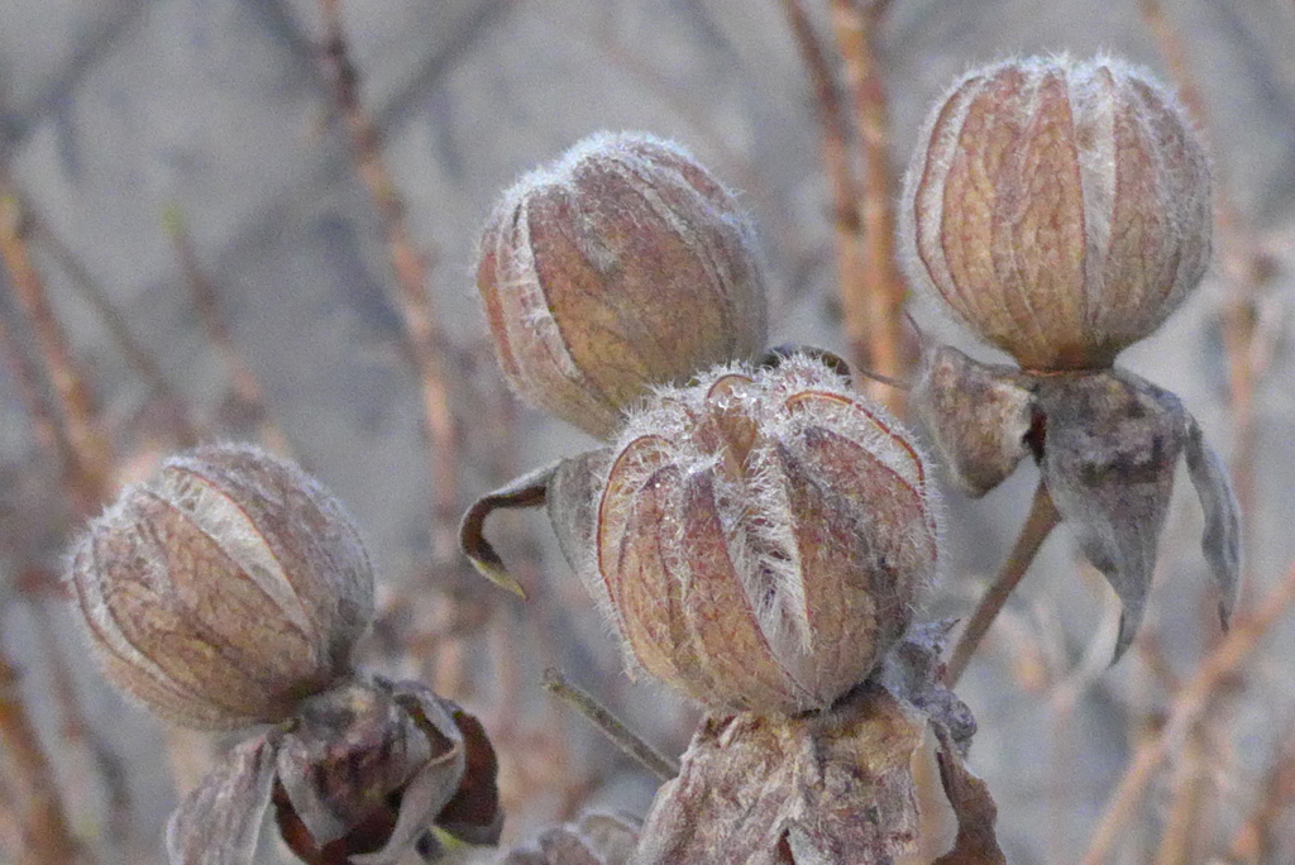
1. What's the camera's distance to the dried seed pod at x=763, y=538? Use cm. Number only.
13.3
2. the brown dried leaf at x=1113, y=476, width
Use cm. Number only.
0.9
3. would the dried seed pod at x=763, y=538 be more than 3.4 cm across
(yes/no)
no
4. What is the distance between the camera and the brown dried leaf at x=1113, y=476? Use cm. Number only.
14.7
